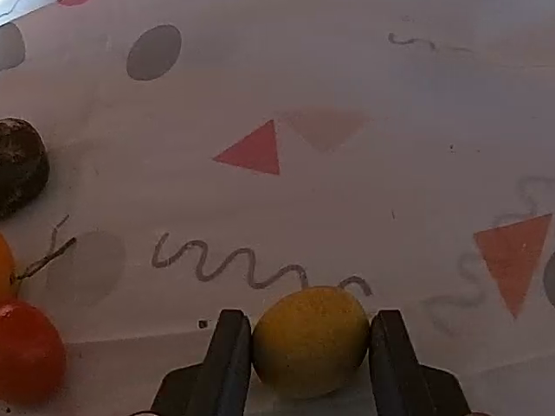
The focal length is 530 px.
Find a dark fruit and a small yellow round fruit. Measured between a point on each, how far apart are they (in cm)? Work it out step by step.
Dark fruit: pixel (0, 167), depth ~ 17.6 cm
Small yellow round fruit: pixel (312, 335), depth ~ 11.2 cm
Gap in the image plane ~ 12.2 cm
Depth gap = 17.6 - 11.2 = 6.4 cm
Total distance = sqrt(gap in the image plane**2 + depth gap**2) = sqrt(12.2**2 + 6.4**2) = 13.8 cm
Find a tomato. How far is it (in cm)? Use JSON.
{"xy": [15, 350], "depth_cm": 11.9}
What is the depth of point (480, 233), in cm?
14.7
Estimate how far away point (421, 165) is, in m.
0.169
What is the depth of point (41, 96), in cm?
23.6
